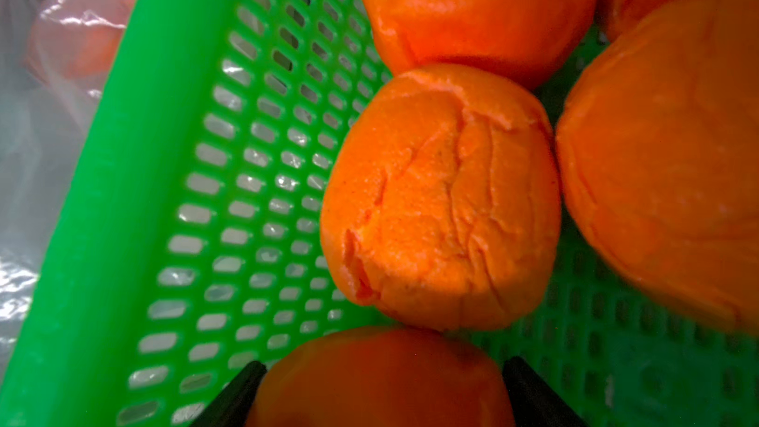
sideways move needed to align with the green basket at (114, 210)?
0.063 m to the left
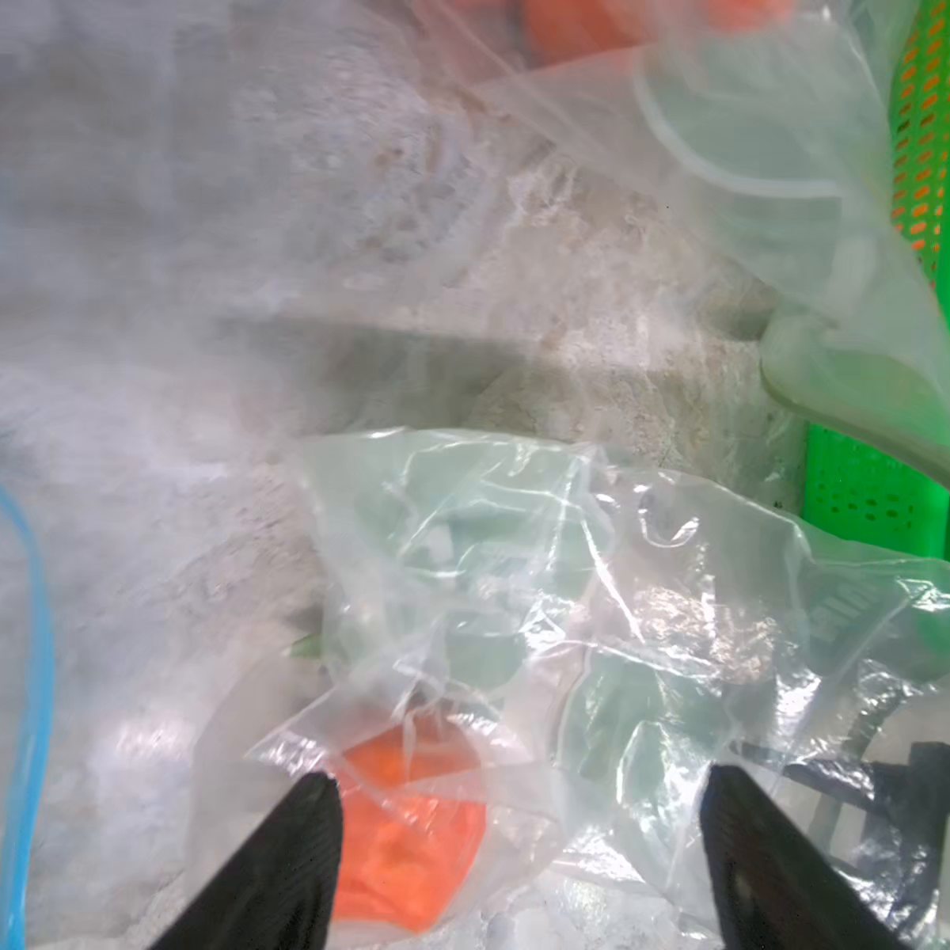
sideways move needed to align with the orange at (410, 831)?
0.043 m to the left
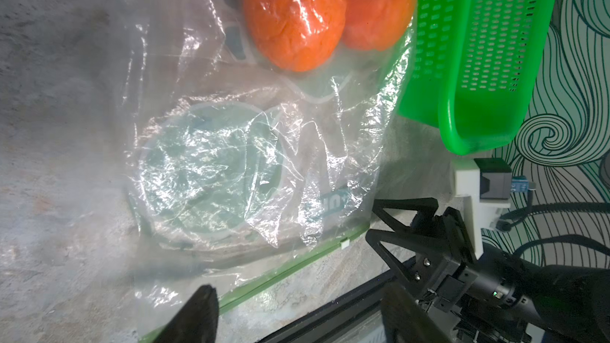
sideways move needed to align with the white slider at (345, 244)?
0.057 m to the right
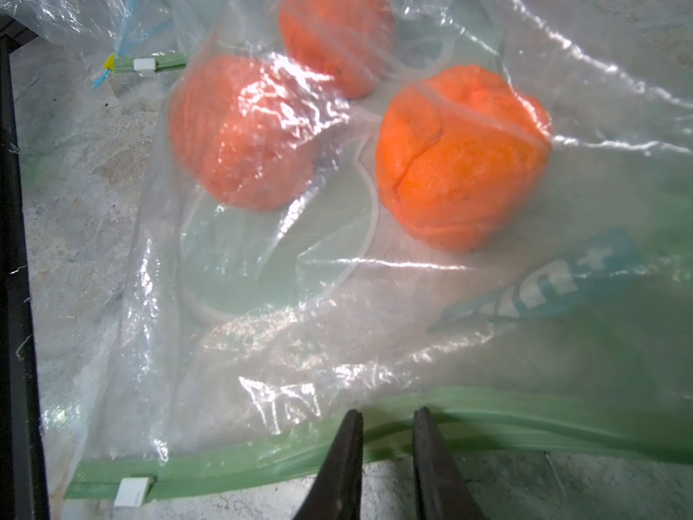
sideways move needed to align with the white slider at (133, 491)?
0.099 m to the left
